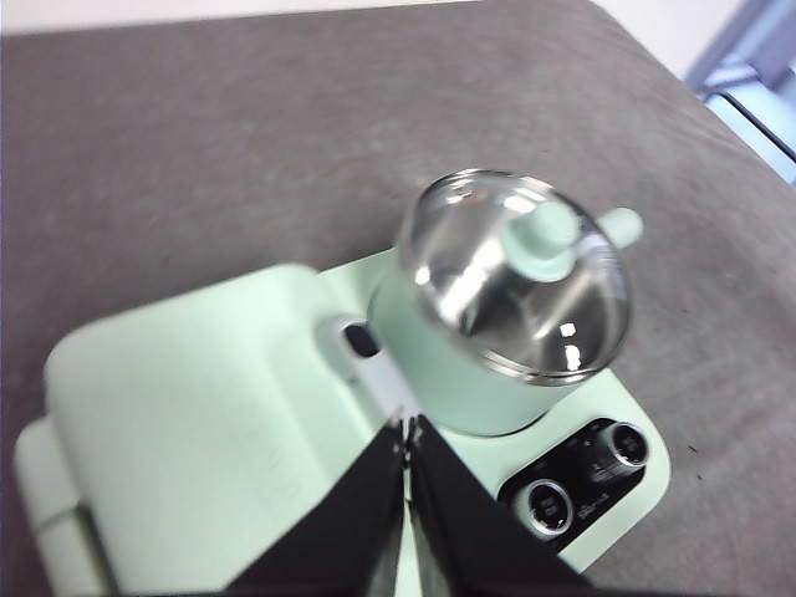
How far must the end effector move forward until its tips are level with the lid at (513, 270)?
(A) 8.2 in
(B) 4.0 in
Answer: A
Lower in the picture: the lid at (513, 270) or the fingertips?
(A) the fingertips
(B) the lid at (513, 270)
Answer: A
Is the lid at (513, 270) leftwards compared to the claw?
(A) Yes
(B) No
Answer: B
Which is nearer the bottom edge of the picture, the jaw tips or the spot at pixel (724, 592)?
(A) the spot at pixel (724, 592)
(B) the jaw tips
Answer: A
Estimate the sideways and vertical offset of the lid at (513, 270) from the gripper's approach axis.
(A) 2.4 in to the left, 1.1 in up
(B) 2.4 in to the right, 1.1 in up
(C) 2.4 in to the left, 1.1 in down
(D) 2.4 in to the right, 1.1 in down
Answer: D
